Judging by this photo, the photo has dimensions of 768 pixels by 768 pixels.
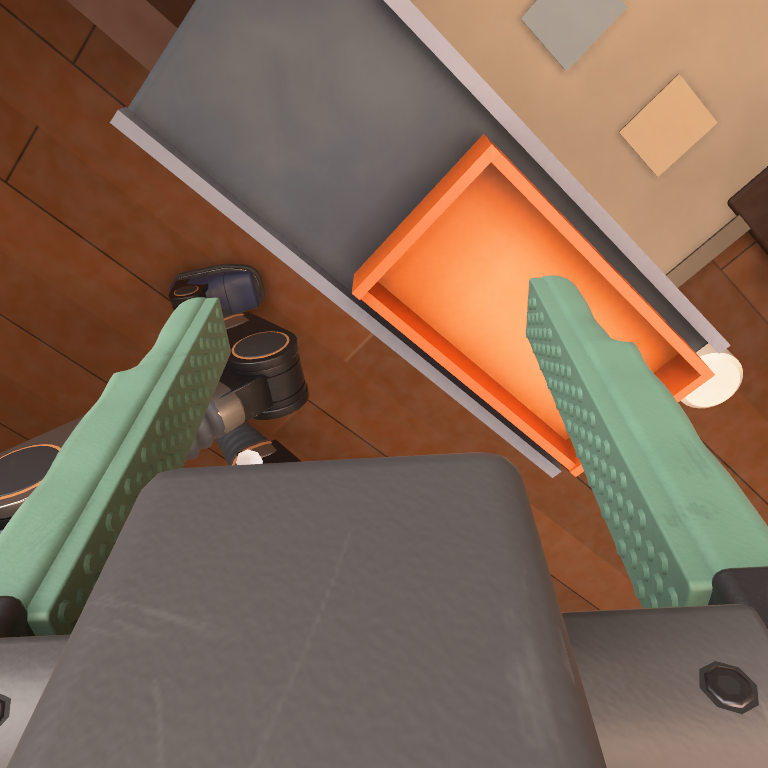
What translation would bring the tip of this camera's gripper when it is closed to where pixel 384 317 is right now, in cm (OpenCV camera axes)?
(0.3, -1.4, 13.6)

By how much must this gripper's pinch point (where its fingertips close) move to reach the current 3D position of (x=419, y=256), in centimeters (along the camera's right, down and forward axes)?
(2.0, -4.5, 14.4)

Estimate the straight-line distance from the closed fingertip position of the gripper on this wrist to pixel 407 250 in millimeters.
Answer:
151

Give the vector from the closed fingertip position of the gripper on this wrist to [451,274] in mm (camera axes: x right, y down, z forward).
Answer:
(37, -37, 149)

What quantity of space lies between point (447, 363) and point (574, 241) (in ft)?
0.275

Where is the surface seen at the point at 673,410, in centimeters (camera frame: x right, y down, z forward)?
(5.0, 0.5, 10.7)

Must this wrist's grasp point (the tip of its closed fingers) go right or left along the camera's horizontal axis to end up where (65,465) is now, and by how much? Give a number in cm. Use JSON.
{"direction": "left", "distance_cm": 5.2}

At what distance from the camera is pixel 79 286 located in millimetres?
1341

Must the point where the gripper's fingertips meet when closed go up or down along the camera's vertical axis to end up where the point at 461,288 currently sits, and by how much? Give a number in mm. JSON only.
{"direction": "up", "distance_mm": 31}

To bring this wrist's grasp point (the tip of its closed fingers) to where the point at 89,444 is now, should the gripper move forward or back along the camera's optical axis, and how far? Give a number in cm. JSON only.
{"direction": "back", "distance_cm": 5.8}

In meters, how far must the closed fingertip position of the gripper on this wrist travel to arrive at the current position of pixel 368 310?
0.160

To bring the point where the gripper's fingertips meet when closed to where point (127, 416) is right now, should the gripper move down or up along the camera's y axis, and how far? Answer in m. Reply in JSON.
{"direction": "down", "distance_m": 0.024}

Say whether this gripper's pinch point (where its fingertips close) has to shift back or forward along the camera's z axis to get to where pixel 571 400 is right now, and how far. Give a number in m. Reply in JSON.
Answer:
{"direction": "back", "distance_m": 0.040}

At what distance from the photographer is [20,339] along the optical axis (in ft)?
4.621

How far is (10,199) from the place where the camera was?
124.6 centimetres

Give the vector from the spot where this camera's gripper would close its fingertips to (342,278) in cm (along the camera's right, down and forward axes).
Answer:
(-1.9, -3.6, 15.6)

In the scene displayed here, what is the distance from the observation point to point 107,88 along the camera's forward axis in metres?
1.141

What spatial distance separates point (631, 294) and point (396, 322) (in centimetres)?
11.2

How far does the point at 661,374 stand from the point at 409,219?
164 millimetres

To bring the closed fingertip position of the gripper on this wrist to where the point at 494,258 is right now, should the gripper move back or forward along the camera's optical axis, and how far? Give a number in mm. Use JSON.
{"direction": "forward", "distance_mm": 144}
